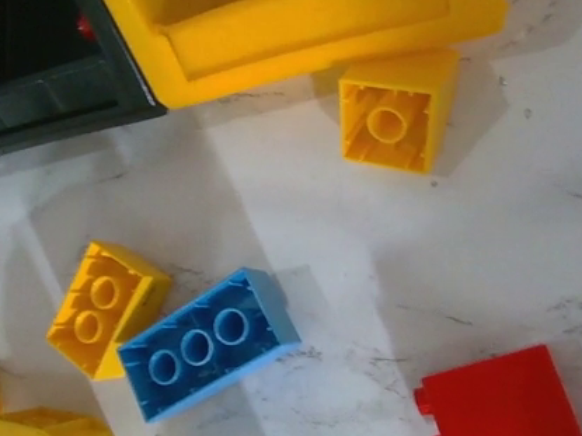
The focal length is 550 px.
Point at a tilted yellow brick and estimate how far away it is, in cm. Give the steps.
Position in the image: (107, 307)
Endpoints: (79, 368), (136, 254)
Span in pixels = sqrt((136 - 79)**2 + (368 - 254)**2) = 127 px
Real span ~ 5.1 cm
Distance = focal length * real span / span in pixels = 550 * 5.1 / 127 = 22.1 cm
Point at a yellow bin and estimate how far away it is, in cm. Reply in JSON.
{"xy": [303, 23], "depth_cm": 17.7}
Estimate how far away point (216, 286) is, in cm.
19.8
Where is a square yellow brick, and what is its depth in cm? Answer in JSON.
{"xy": [397, 110], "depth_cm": 17.8}
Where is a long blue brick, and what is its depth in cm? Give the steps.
Position in the image: (208, 342)
Endpoints: (185, 304), (229, 384)
Span in pixels = sqrt((229 - 185)**2 + (384 - 304)**2) = 91 px
Real span ~ 3.4 cm
Distance = focal length * real span / span in pixels = 550 * 3.4 / 91 = 20.5 cm
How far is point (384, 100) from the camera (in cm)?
18.1
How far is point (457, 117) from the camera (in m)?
0.192
